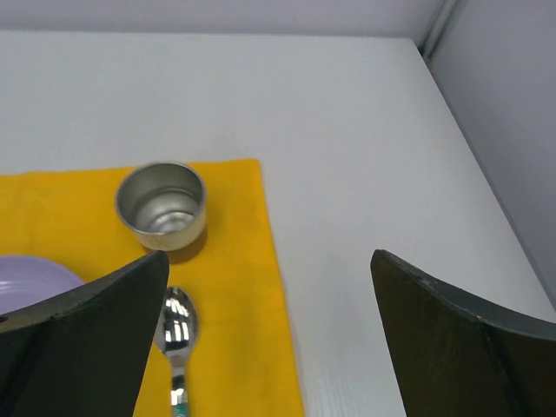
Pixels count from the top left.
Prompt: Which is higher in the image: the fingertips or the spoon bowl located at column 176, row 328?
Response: the fingertips

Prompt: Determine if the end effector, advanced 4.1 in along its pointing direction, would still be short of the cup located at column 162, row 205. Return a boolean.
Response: true

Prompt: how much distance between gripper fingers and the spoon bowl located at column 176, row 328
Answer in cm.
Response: approx. 19 cm

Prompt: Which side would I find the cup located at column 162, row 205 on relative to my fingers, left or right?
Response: left

